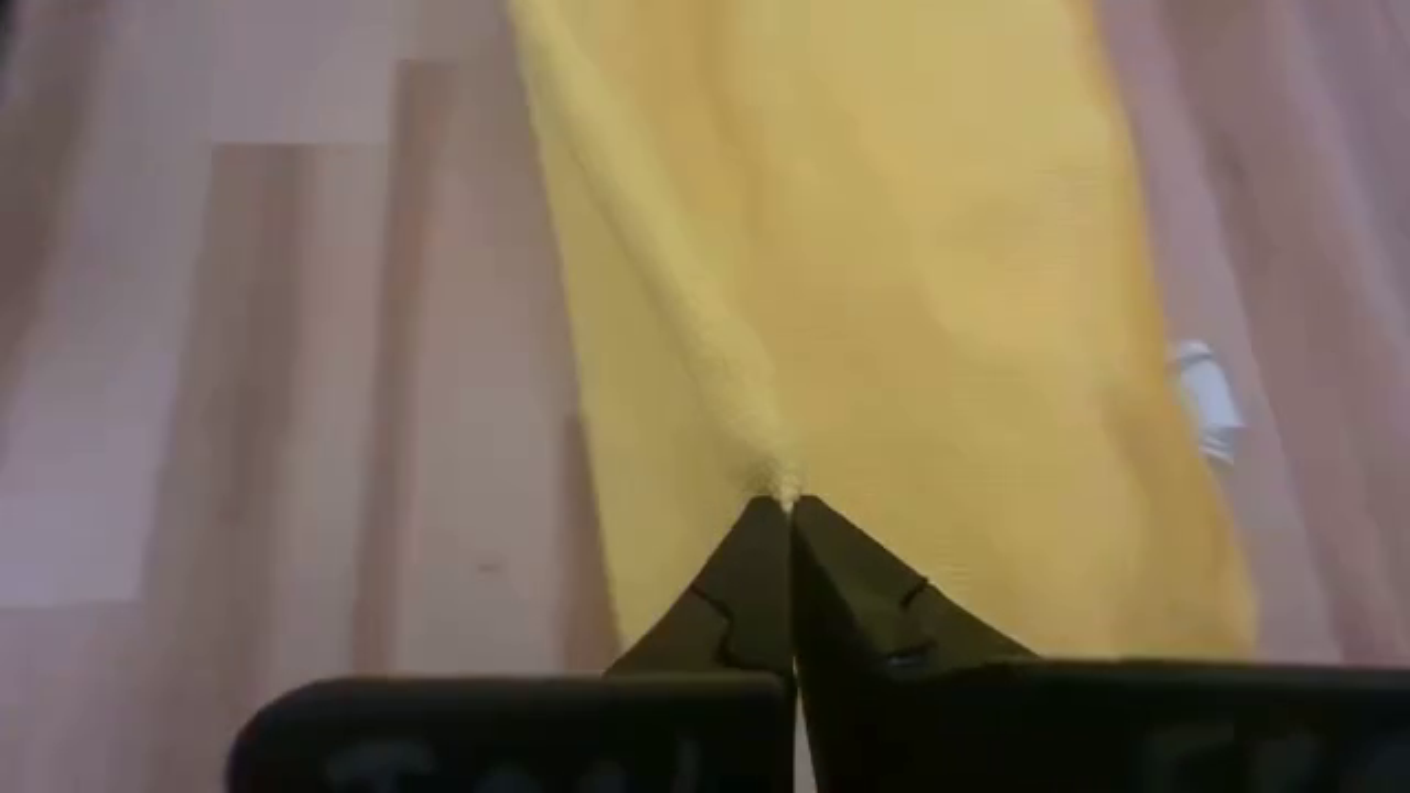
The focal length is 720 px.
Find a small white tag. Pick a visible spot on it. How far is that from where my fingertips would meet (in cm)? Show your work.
Where the fingertips would meet: pixel (777, 521), depth ≈ 10.9 cm
Small white tag: pixel (1199, 393), depth ≈ 17.7 cm
Forward = object depth − fingertip depth = 17.7 − 10.9 = 6.8 cm
Right of the fingertips ≈ 11.2 cm
Down from the fingertips ≈ -2.0 cm
Straight-line distance = √(forward² + right² + down²) = √(6.8² + 11.2² + (-2.0)²) = 13.3 cm
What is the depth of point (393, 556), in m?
0.152
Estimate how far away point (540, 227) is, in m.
0.177
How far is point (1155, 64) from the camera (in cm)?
20.7
